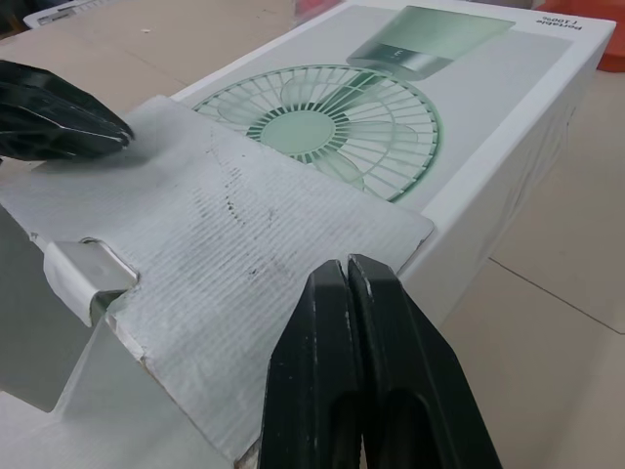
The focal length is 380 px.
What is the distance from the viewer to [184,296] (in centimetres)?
10.7

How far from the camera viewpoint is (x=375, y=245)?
0.368 feet

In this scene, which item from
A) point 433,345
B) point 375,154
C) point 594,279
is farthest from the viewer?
point 594,279

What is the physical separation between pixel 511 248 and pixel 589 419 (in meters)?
0.086

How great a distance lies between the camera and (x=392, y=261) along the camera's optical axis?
10.8 cm

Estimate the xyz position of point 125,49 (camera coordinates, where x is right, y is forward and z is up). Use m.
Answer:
(-0.226, 0.463, 0.229)

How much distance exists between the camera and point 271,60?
0.664 ft

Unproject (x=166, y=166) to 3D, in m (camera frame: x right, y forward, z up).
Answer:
(-0.055, 0.145, 0.027)

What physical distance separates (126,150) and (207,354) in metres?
0.100

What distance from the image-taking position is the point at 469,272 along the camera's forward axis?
0.516 ft

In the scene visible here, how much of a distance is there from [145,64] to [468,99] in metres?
0.391

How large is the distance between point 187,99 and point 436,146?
0.394 feet

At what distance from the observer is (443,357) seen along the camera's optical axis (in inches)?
2.55

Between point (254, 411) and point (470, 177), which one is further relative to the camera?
point (470, 177)

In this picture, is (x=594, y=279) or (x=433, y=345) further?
(x=594, y=279)

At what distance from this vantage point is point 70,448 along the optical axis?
16.4 cm

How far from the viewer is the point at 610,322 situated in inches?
6.72

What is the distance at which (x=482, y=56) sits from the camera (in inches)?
7.11

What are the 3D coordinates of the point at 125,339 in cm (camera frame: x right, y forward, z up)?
(-4.8, 9.9, -2.6)

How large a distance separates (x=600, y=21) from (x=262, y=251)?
7.97 inches

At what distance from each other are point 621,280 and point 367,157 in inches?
5.78

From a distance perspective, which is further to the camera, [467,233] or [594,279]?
[594,279]

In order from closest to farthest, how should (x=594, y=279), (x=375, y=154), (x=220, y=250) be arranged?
1. (x=220, y=250)
2. (x=375, y=154)
3. (x=594, y=279)
